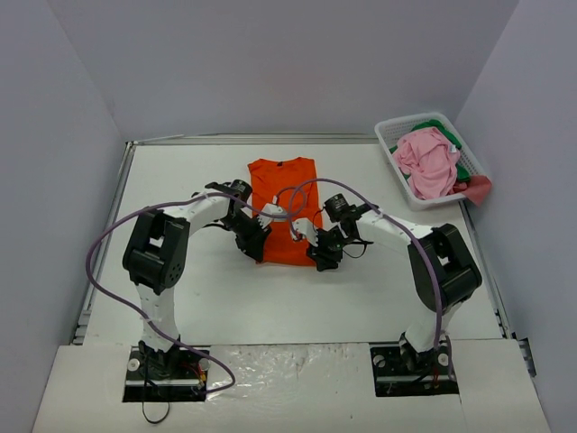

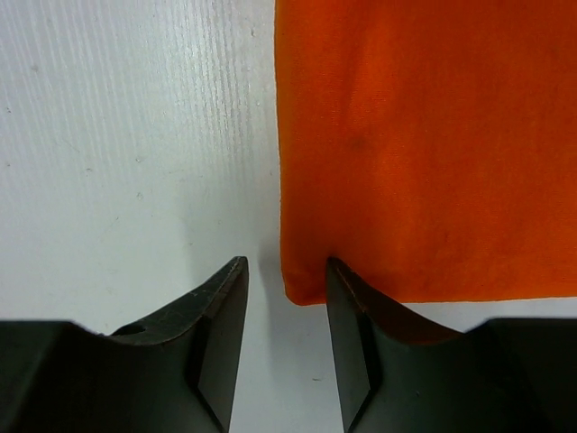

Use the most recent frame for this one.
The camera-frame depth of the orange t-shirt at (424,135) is 136 mm.
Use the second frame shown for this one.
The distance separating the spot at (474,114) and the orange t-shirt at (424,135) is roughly 20 mm.
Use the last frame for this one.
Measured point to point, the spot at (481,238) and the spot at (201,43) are 139 mm apart.
